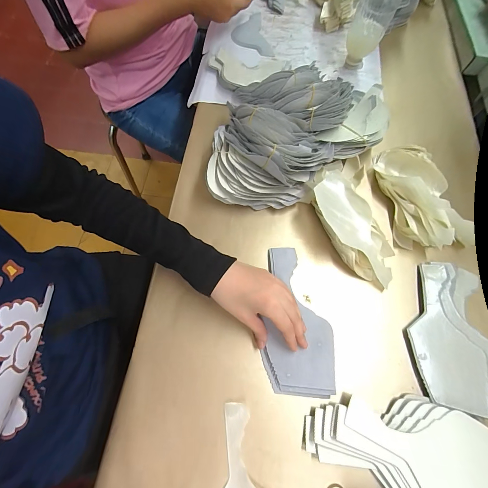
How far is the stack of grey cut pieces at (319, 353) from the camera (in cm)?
36.4
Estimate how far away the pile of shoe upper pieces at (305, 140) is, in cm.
45.5
